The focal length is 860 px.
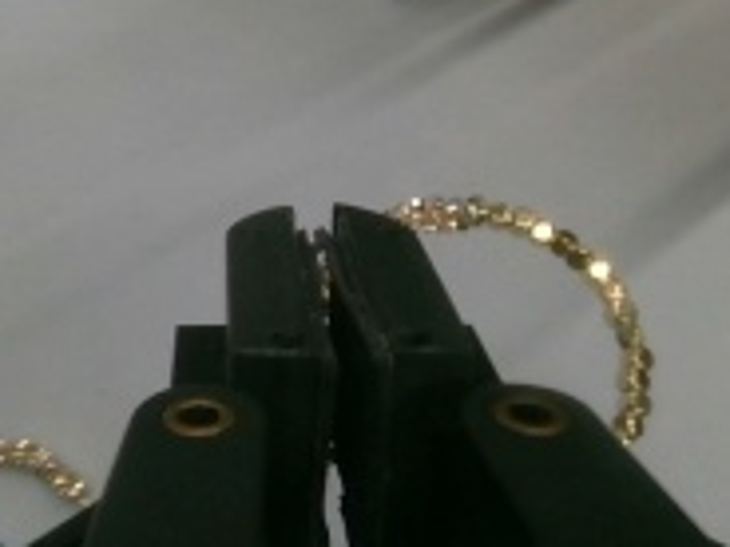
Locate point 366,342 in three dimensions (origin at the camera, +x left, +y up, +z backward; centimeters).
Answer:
(0.0, -0.6, -8.3)

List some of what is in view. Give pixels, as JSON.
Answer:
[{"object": "thin gold beaded chain", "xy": [616, 295]}]

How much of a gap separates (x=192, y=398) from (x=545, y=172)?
0.16 metres

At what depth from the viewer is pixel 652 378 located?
19.7 cm

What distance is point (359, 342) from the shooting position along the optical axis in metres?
0.09

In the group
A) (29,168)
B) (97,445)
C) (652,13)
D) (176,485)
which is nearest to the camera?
(176,485)

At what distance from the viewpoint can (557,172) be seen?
0.22m

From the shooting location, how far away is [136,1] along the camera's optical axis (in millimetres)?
220

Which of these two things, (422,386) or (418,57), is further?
(418,57)

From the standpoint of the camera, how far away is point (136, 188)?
0.640 ft

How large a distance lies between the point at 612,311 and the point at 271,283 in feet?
0.41

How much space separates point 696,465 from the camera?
190mm

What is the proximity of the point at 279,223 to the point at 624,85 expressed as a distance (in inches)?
6.16

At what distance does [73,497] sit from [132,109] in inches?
3.71

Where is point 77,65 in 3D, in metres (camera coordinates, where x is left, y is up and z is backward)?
(0.073, 0.053, -0.207)

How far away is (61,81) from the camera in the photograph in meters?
0.20

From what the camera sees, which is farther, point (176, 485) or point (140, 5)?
point (140, 5)

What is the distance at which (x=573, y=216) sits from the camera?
0.702 feet
